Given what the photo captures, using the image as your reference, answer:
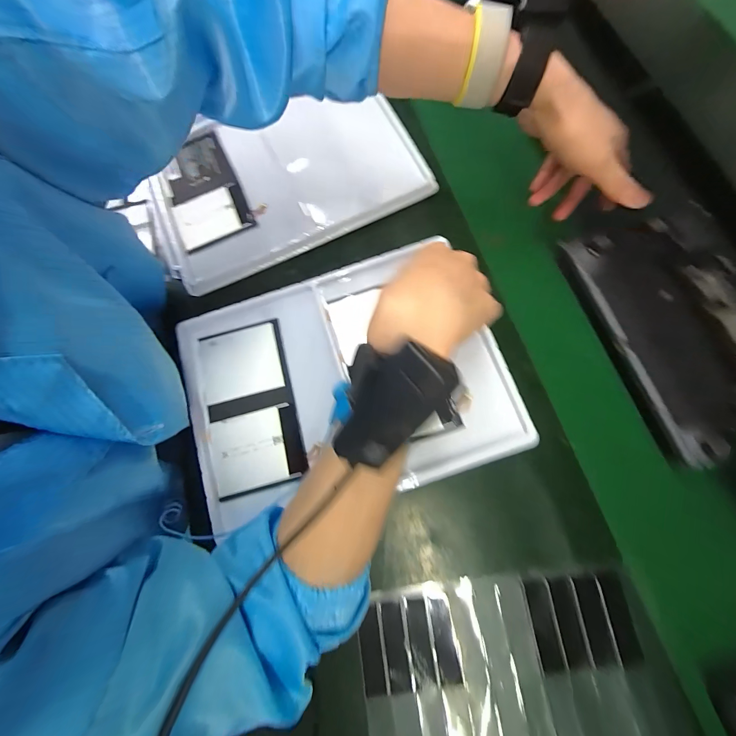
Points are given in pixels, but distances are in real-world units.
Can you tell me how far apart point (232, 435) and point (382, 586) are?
20.5 centimetres

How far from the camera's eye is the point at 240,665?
0.634 feet

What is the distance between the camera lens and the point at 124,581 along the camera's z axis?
0.197 m

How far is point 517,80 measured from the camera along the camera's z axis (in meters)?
0.245

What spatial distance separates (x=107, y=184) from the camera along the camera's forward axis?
0.753 feet

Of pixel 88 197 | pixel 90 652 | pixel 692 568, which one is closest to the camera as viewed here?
pixel 90 652

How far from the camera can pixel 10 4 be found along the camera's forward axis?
0.493ft

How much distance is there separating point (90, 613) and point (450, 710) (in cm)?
27.7

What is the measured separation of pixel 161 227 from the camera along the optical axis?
41.2 cm

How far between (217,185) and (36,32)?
272mm

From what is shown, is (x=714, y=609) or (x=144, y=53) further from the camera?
(x=714, y=609)

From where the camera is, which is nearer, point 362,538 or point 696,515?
point 362,538

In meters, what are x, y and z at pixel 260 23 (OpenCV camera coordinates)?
(-0.073, -0.231, 0.215)

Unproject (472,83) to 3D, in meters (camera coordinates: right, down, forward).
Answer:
(0.089, -0.242, 0.272)

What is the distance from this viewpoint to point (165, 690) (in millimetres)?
171

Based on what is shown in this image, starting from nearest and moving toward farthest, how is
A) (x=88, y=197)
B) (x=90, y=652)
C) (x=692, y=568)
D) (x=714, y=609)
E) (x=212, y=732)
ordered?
(x=90, y=652)
(x=212, y=732)
(x=88, y=197)
(x=714, y=609)
(x=692, y=568)

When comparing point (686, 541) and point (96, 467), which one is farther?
point (686, 541)

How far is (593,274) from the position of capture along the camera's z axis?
354mm

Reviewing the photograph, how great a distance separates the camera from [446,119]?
1.382 feet

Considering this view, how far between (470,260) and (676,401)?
0.875 feet

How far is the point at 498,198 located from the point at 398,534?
0.443 meters

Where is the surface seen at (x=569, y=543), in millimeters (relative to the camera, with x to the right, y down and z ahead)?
(185, 162, 295)

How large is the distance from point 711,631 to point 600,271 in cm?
36.1
